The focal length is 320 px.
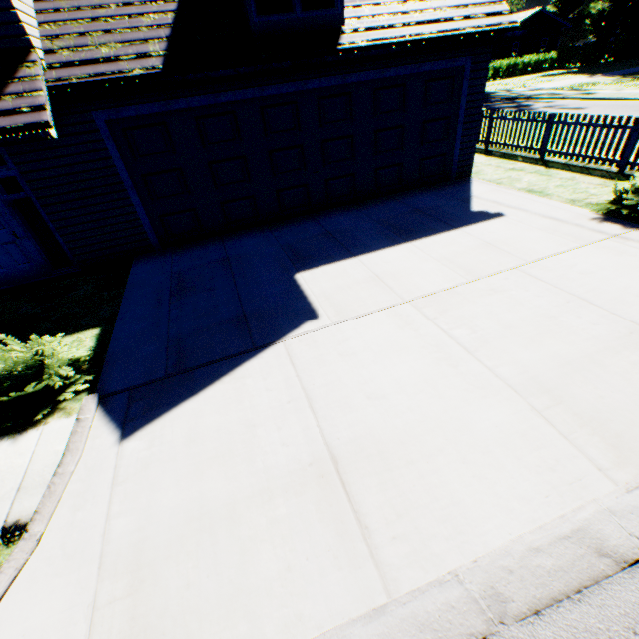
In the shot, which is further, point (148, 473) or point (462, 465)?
point (148, 473)

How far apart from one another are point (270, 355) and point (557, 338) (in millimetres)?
3761

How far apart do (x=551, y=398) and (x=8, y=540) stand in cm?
538

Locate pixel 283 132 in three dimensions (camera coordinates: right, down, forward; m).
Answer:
(-0.88, -4.51, 7.70)

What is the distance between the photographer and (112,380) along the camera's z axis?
177 inches

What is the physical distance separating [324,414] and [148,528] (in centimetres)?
191

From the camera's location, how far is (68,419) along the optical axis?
12.8 feet

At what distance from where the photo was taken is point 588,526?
2500mm

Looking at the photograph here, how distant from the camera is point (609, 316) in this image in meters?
4.29

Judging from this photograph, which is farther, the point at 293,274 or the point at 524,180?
the point at 524,180

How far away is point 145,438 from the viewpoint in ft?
11.8

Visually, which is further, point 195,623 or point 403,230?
point 403,230

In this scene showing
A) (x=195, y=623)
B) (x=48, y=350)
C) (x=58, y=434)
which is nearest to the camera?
(x=195, y=623)

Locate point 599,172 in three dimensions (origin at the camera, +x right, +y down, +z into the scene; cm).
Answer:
(791, -416, 902)

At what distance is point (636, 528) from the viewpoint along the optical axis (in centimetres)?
246

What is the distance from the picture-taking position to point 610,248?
5742 millimetres

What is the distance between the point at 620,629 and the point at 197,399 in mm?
4097

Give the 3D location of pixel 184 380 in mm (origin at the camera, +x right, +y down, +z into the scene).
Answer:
(-1829, 830, 4320)

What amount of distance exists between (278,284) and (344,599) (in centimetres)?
476

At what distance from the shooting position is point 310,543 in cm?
262

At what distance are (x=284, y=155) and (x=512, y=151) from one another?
9086 mm

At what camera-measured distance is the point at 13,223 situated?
22.5 feet

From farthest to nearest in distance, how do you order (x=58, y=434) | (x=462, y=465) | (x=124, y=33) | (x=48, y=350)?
(x=124, y=33)
(x=48, y=350)
(x=58, y=434)
(x=462, y=465)
